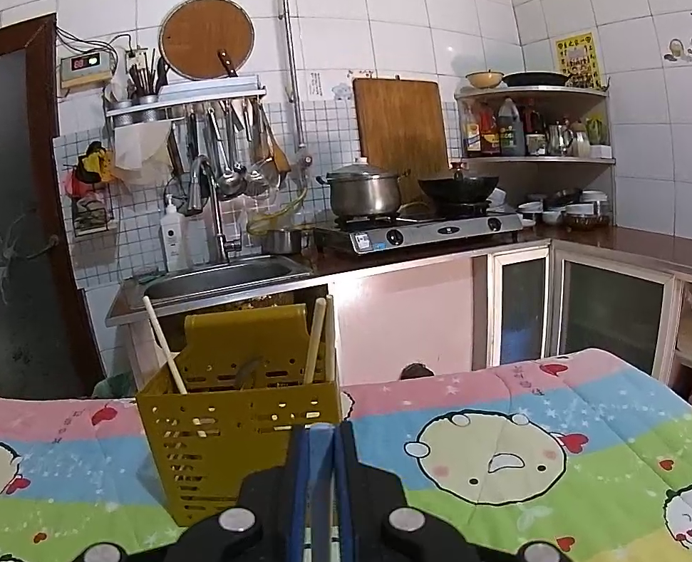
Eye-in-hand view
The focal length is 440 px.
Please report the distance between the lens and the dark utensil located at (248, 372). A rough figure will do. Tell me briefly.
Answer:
362 mm from the camera.
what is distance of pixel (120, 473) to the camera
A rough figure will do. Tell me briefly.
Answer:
375 mm or so.
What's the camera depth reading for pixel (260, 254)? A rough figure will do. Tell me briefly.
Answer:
Close to 1628 mm.
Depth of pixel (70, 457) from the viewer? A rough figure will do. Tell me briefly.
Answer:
Approximately 398 mm.
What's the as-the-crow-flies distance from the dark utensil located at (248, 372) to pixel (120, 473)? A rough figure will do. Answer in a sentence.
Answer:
I'd say 187 mm.
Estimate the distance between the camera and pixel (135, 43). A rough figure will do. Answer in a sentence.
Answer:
Pixel (135, 43) sits about 1364 mm away.
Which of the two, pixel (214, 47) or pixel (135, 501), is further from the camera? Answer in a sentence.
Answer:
Pixel (214, 47) is the more distant one.
